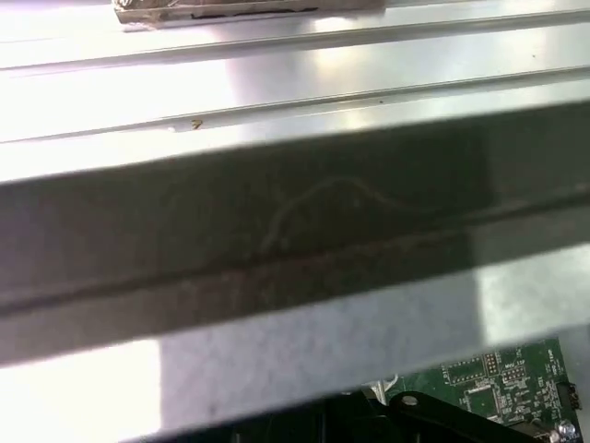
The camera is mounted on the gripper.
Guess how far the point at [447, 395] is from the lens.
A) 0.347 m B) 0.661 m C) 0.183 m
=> C) 0.183 m
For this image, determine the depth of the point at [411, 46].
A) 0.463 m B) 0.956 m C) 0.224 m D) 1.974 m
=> C) 0.224 m
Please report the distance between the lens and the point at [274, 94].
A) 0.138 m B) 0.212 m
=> B) 0.212 m
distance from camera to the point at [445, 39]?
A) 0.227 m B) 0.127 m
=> A) 0.227 m
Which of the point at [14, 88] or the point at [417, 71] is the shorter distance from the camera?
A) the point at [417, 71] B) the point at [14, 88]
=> B) the point at [14, 88]
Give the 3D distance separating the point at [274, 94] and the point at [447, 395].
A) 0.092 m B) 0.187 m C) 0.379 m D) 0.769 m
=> B) 0.187 m
